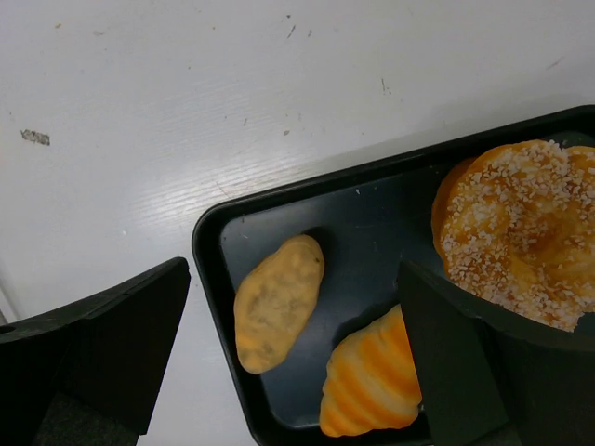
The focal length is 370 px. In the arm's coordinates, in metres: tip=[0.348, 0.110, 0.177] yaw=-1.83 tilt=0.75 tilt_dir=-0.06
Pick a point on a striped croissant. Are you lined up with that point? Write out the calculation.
Striped croissant: pixel (370, 390)
Where the gripper would land if lowered straight down: (336, 217)
Error right in the picture ≈ 0.032 m
Error up in the picture ≈ -0.127 m
Picture right, in the arm's axes = (cos(yaw), sin(yaw)) = (cos(-1.83), sin(-1.83)) = (-0.256, -0.967)
Picture up, in the arm's axes = (-sin(yaw), cos(yaw)) = (0.967, -0.256)
Move = error right × picture right + error up × picture up = 0.032 × (-0.256, -0.967) + (-0.127) × (0.967, -0.256) = (-0.131, 0.002) m
New position = tip + move = (0.348, 0.110) + (-0.131, 0.002) = (0.217, 0.112) m
Distance to move = √((-0.131)² + 0.002²) = 0.131 m
Lined up (within 0.02 m)? 0.131 ≥ 0.02, so no
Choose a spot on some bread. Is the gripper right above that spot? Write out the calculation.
Bread: pixel (277, 295)
Where the gripper would land if lowered straight down: (336, 217)
Error right in the picture ≈ -0.041 m
Error up in the picture ≈ -0.056 m
Picture right, in the arm's axes = (cos(yaw), sin(yaw)) = (cos(-1.83), sin(-1.83)) = (-0.256, -0.967)
Picture up, in the arm's axes = (-sin(yaw), cos(yaw)) = (0.967, -0.256)
Move = error right × picture right + error up × picture up = -0.041 × (-0.256, -0.967) + (-0.056) × (0.967, -0.256) = (-0.044, 0.054) m
New position = tip + move = (0.348, 0.110) + (-0.044, 0.054) = (0.304, 0.164) m
Distance to move = √((-0.044)² + 0.054²) = 0.070 m
Lined up (within 0.02 m)? 0.070 ≥ 0.02, so no
